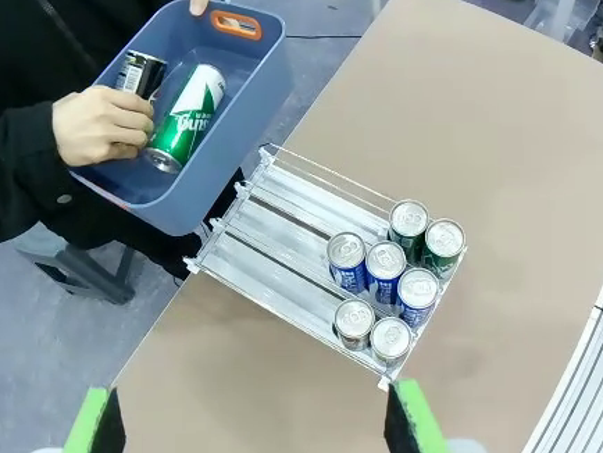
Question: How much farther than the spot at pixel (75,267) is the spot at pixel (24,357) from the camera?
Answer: 0.8 feet

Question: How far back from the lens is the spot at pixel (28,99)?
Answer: 1.9 feet

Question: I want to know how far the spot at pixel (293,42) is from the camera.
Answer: 7.1 feet

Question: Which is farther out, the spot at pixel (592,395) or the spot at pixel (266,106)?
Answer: The spot at pixel (592,395)

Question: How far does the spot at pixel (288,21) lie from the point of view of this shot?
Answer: 7.3 feet

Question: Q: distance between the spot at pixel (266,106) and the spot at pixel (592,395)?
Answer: 2.4 feet

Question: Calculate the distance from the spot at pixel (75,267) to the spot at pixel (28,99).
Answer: 3.4 feet

